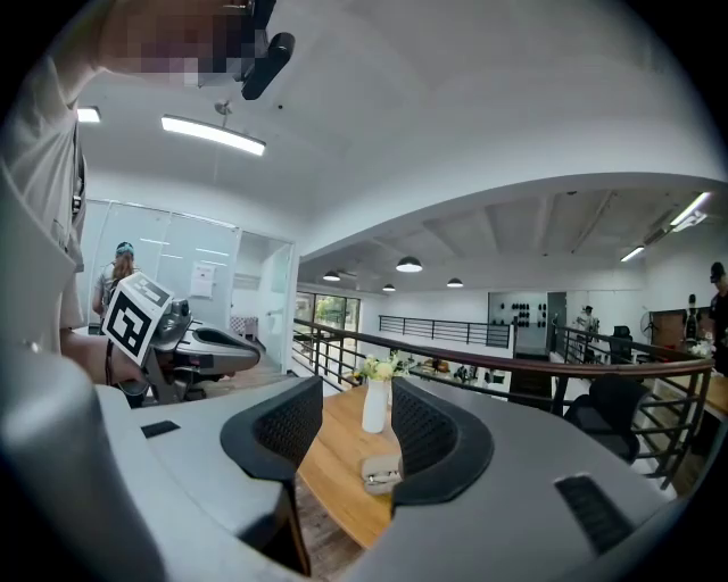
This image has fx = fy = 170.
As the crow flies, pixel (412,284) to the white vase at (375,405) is 7.51 meters.
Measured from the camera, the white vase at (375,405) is 0.61 meters away.
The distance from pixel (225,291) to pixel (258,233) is 1.06 meters.
